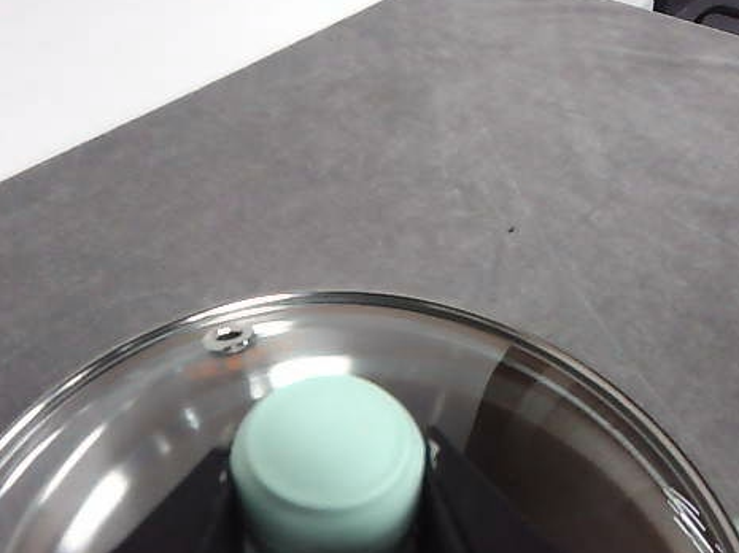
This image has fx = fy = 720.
Do you think the spot at pixel (81, 452) or the spot at pixel (181, 16) is closer to the camera?

spot at pixel (81, 452)

What depth would a depth sensor at the camera report for the spot at pixel (617, 166) in cm?

51.7

Looking at this photo, would you say the spot at pixel (228, 307) is nearer to the camera than the spot at pixel (178, 207)?

Yes.

From the camera, how far is the spot at pixel (708, 151) in cm?

53.2

Could you tell me how far apart the spot at pixel (552, 239) and the spot at pixel (708, 151) really are in cm?

16.3

